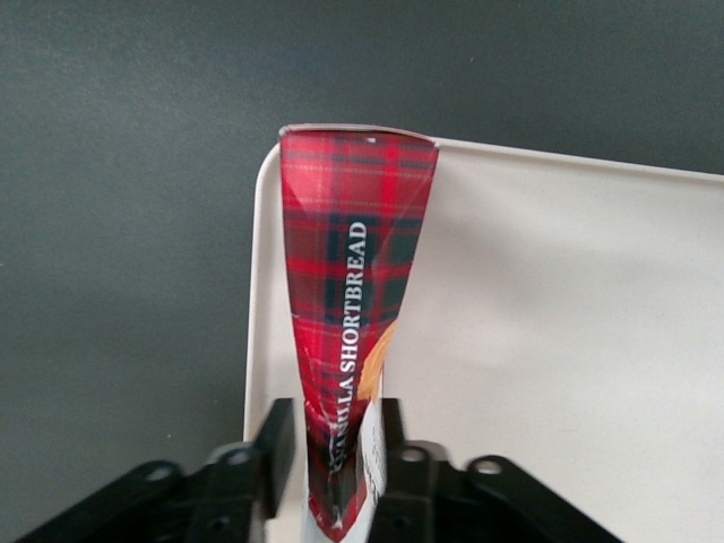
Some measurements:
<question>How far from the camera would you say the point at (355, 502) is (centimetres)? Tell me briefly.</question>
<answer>13.6 centimeters.</answer>
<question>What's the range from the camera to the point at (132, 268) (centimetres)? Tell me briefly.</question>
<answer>Roughly 22.9 centimeters from the viewpoint.</answer>
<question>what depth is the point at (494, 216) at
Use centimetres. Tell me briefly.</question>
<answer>23.5 centimeters, roughly.</answer>
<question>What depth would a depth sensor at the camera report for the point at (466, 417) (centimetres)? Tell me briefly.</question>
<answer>Close to 26.4 centimeters.</answer>
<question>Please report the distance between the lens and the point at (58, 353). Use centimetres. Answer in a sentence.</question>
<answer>Its depth is about 23.7 centimeters.</answer>
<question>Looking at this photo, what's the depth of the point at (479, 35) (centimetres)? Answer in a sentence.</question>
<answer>It's roughly 21.3 centimeters from the lens.</answer>
